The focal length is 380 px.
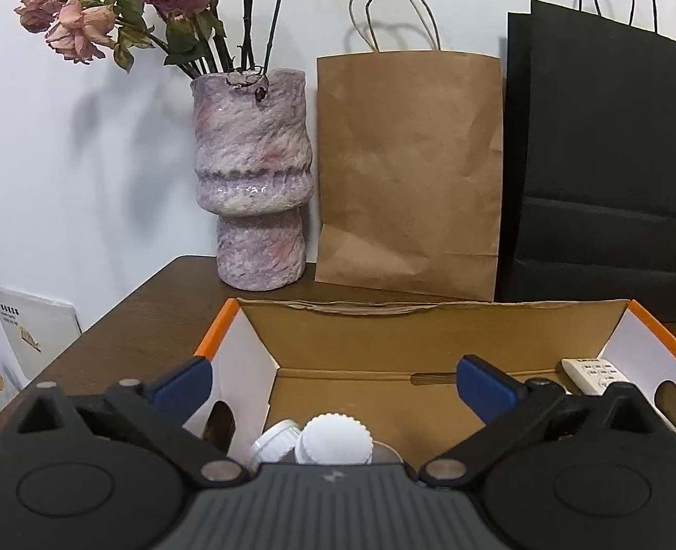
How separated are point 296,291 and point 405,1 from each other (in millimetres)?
373

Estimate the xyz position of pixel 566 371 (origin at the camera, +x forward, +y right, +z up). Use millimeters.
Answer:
(285, 199, -86)

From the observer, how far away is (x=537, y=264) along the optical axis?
35.7cm

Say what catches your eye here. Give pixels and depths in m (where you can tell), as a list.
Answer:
- white ridged-cap jar [335, 446]
- brown paper bag [409, 173]: 0.392 m
- mottled purple vase [250, 189]: 0.372 m
- black paper bag [605, 163]: 0.303 m
- wooden table [132, 322]: 0.370 m
- orange-rimmed cardboard box [415, 333]: 0.281 m

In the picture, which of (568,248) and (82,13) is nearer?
(82,13)

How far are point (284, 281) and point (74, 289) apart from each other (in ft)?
1.787

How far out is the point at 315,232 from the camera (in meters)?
0.485

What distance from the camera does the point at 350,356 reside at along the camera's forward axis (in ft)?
0.962

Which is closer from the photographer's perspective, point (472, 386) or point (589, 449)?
point (589, 449)

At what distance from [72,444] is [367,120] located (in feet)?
1.316

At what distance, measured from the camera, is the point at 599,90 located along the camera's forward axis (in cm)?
27.8

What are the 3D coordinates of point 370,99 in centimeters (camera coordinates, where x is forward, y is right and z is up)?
(38.4, 3.6, 19.0)

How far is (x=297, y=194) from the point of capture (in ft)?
1.306

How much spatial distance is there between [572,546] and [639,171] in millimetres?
407

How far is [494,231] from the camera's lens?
0.391 m

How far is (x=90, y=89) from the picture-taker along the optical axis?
1.587ft

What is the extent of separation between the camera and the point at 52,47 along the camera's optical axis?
230 millimetres

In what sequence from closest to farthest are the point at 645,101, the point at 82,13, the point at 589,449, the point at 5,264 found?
the point at 589,449
the point at 82,13
the point at 645,101
the point at 5,264
